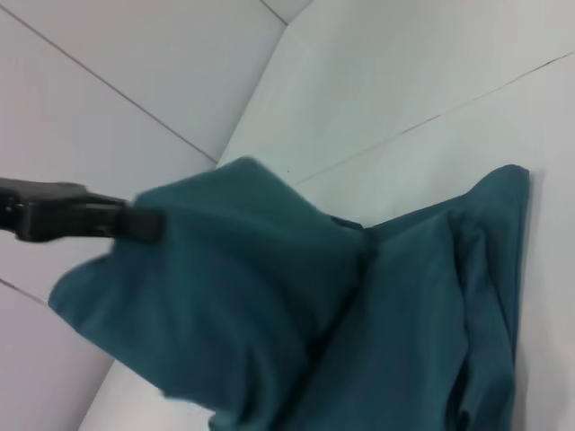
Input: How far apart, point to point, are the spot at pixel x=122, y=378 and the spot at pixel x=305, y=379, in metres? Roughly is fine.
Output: I get 0.49 metres.
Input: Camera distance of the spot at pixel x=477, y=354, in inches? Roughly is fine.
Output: Around 12 inches.
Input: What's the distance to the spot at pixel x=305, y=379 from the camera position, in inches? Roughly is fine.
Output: That's 16 inches.
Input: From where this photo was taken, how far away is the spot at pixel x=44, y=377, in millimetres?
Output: 907 millimetres from the camera.
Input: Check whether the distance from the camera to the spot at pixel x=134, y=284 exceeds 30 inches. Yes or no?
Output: No.
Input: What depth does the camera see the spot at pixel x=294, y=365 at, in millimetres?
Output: 393 millimetres.
